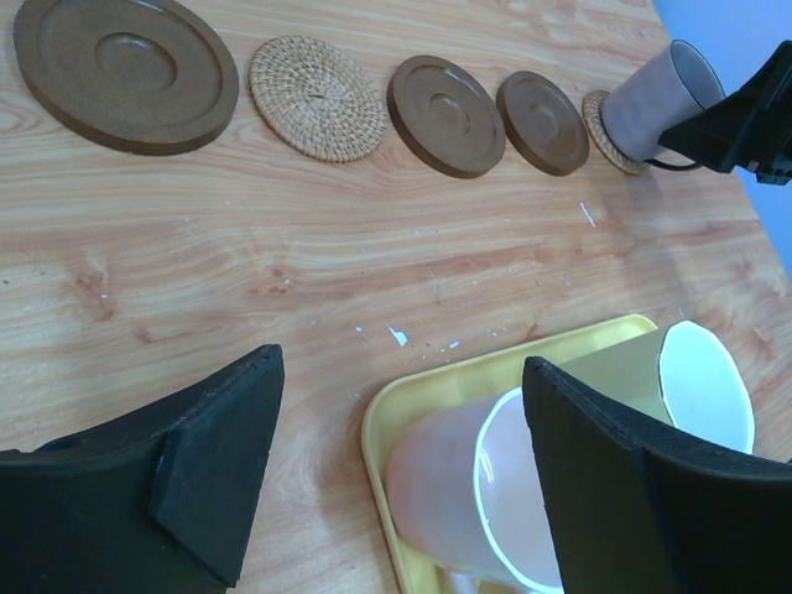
true width of the woven coaster at x=314, y=95: 3.9 inches
farther one between the woven coaster at x=314, y=95 and the dark brown round coaster at x=443, y=114: The dark brown round coaster
